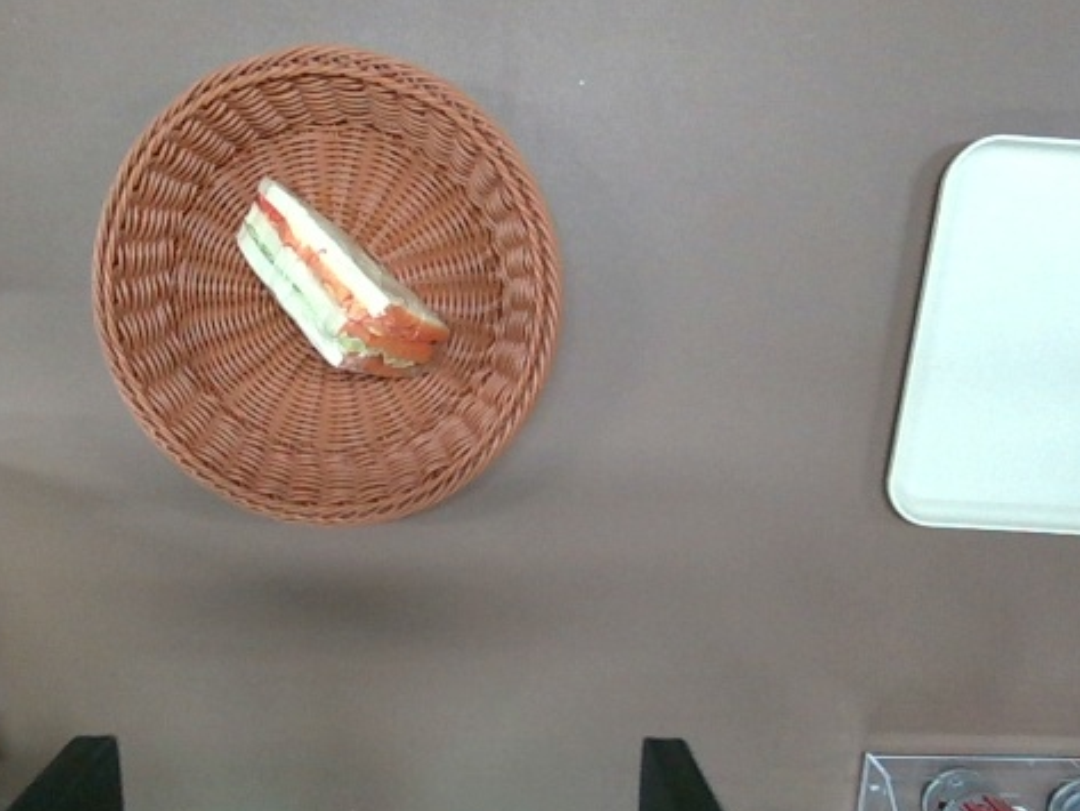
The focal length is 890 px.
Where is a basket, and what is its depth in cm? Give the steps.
Location: (380, 142)
Edge pixels: (326, 49), (326, 524)
Size in pixels = 524 - 49 = 475 px
True size: about 29.2 cm
Depth = focal length * true size / size in pixels = 890 * 29.2 / 475 = 54.7 cm
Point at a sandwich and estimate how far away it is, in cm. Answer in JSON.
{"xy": [364, 320], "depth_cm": 49.0}
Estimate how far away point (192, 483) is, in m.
0.638
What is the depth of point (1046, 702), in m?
0.675
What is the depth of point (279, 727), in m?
0.684
